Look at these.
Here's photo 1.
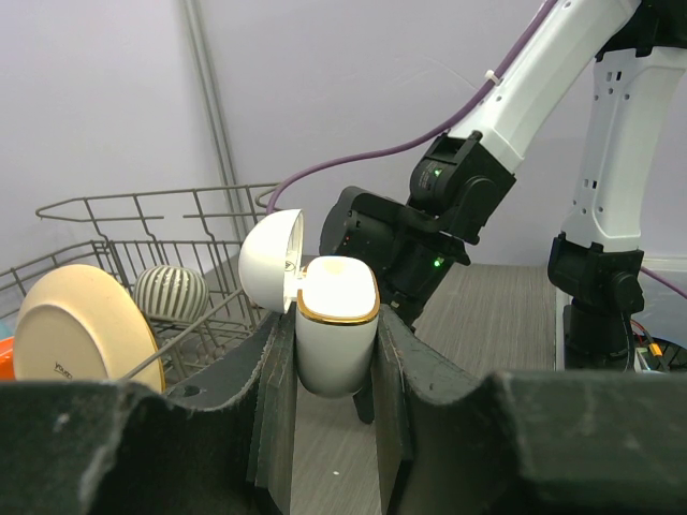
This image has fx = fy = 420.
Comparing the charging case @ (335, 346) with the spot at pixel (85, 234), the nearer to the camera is the charging case @ (335, 346).
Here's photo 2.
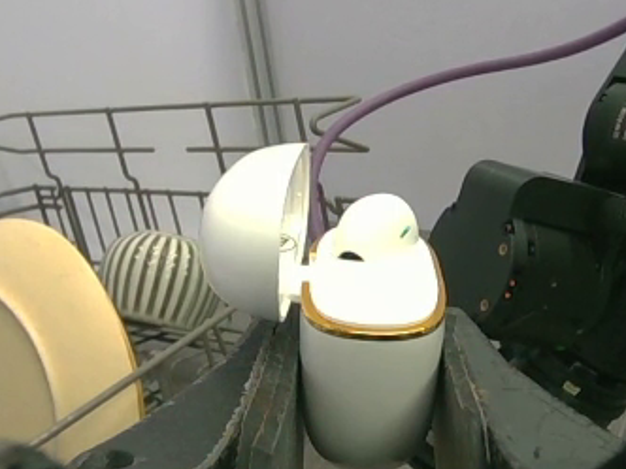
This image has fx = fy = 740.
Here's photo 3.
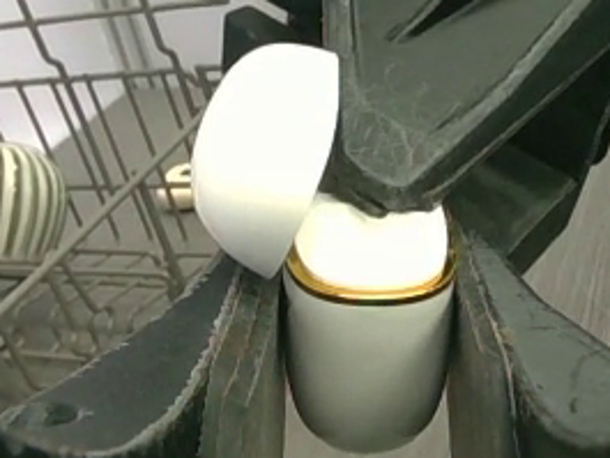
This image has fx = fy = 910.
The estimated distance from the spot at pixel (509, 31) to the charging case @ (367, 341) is 6.7 cm.
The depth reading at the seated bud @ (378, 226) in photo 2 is 12.8 cm.
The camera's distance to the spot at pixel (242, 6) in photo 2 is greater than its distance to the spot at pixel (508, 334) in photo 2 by 74.6 cm.
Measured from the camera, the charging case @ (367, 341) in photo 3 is 11.5 cm away.
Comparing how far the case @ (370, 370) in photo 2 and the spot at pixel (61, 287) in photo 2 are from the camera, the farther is the spot at pixel (61, 287) in photo 2.
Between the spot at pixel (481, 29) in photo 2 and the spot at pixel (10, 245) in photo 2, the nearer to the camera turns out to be the spot at pixel (10, 245) in photo 2.
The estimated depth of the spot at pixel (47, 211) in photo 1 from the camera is 67.5 cm.
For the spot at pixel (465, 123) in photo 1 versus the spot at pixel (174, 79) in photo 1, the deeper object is the spot at pixel (174, 79) in photo 1.
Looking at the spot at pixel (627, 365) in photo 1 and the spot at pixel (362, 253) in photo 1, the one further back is the spot at pixel (627, 365) in photo 1.
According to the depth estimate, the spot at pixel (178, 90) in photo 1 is 88.4 cm from the camera.
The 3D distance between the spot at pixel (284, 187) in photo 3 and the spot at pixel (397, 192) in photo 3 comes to 1.9 cm.
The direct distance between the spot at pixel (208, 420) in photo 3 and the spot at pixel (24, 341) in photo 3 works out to 58.1 cm.
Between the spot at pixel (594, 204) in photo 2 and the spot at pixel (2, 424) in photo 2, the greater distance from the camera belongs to the spot at pixel (2, 424) in photo 2.
